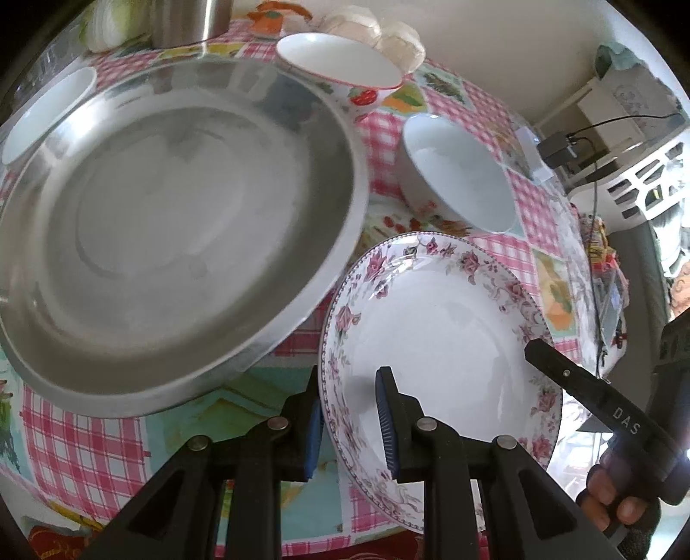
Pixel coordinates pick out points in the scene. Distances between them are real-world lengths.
The spot at (333,182) and the spot at (259,318): distance? -> 78 mm
I need to know: is the spot at (197,260) nearer the camera than the spot at (544,333) is? Yes or no? -> Yes
Give a pixel on a big steel pan, and its distance along the optical axis in millimetres. Answer "not visible" if you can't see it. -> (172,224), 120 mm
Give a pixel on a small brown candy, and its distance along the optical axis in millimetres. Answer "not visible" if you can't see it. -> not visible
